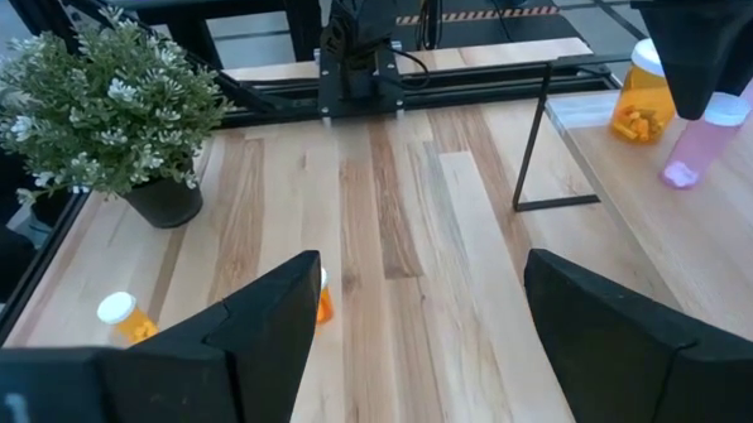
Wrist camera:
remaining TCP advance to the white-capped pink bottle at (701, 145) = 15.5 cm.
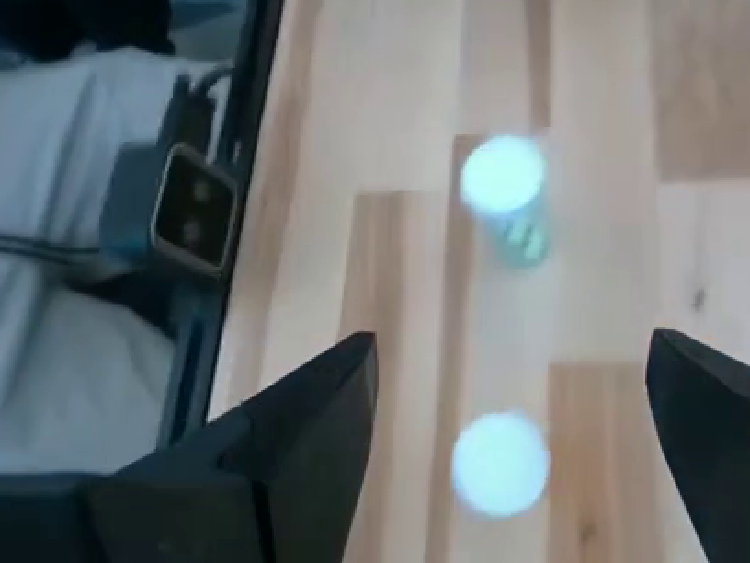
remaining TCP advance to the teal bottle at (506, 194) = 8.5 cm.
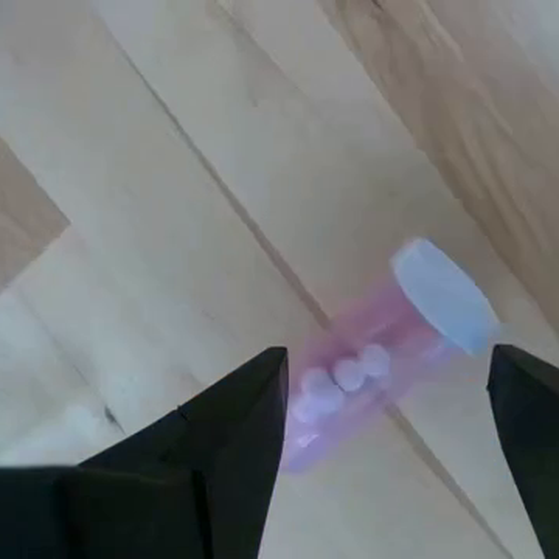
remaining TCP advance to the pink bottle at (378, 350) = 1.8 cm.
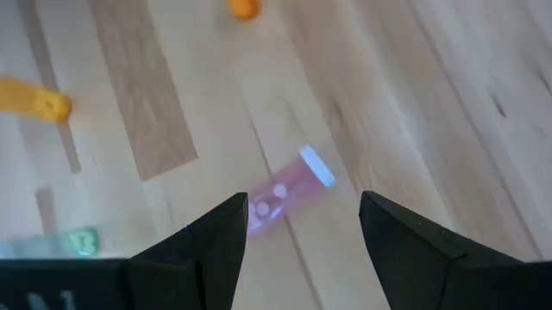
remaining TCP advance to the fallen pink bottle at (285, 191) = 6.1 cm.
